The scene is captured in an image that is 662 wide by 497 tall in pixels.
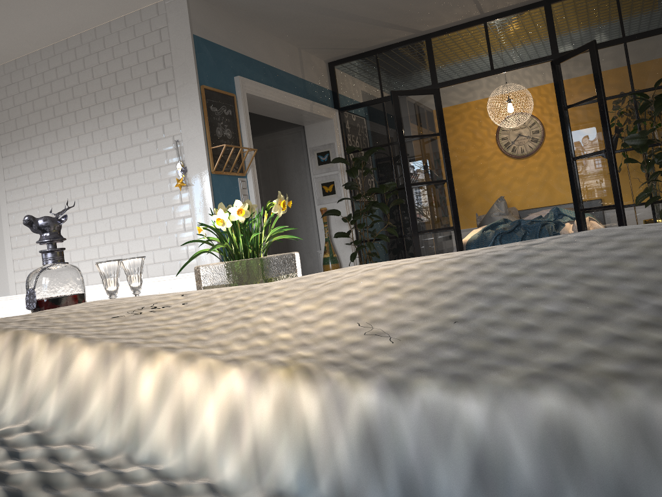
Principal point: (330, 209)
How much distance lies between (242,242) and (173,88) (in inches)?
148

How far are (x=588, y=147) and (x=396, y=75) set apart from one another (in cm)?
240

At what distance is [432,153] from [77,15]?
13.0ft

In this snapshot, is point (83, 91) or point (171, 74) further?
point (83, 91)

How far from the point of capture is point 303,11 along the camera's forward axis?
5711 millimetres

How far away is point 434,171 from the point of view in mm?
6682

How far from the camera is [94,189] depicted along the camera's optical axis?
5.40m

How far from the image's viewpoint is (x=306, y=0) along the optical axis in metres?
5.45

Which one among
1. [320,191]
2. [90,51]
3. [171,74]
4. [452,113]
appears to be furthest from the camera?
[452,113]

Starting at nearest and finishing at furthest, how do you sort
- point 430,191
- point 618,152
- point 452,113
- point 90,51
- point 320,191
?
point 90,51 → point 618,152 → point 430,191 → point 320,191 → point 452,113

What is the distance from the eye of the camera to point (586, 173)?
598 cm

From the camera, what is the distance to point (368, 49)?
714 centimetres

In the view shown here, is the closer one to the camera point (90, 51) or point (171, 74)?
point (171, 74)

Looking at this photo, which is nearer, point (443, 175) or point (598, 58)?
point (598, 58)

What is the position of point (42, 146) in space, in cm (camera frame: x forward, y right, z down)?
(571, -287, -63)

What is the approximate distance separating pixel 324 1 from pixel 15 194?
12.1ft

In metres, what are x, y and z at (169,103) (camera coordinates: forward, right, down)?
(5.00, -1.42, -0.93)

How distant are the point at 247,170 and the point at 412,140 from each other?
2.23 m

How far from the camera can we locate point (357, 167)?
670 cm

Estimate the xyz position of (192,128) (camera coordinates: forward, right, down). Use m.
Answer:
(4.89, -1.18, -0.69)

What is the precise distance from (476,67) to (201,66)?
3.28m

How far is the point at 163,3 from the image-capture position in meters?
5.02

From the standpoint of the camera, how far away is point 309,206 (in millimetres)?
7826
